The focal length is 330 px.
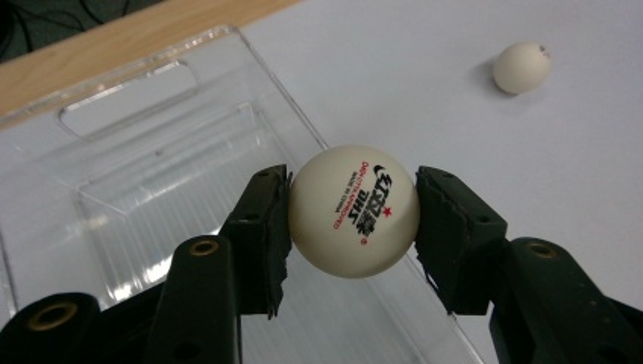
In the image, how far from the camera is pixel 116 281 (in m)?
0.218

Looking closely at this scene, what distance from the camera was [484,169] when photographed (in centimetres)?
25.3

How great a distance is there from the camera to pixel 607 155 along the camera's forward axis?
0.258 meters

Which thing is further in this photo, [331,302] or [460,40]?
[460,40]

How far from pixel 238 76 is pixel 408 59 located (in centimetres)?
15.0

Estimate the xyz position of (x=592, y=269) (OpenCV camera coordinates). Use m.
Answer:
(0.187, 0.060, 0.225)

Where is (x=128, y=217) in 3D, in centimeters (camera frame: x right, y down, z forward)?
(-13.9, 2.5, 23.5)

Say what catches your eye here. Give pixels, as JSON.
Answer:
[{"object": "white ping-pong ball", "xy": [352, 210]}, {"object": "clear plastic tray", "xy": [137, 188]}]

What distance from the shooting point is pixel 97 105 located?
27.1 cm

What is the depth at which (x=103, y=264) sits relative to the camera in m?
0.223

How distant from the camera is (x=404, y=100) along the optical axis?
0.904 ft

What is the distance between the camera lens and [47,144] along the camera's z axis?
0.257 meters

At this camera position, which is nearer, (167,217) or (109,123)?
(167,217)

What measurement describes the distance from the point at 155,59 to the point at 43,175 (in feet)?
0.426

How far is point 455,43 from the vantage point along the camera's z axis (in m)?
0.301

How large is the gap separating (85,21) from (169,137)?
136.1 cm

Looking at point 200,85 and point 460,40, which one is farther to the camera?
point 460,40

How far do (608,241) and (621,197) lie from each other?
0.128 feet
